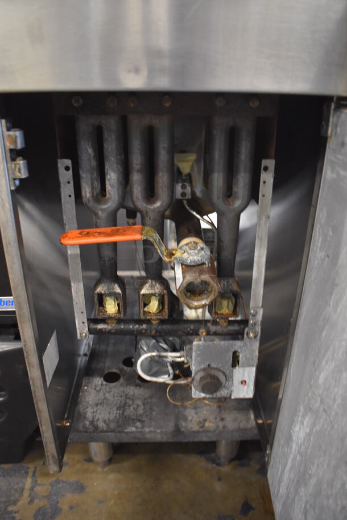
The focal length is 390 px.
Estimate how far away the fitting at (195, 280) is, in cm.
58.9
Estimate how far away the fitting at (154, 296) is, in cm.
66.5
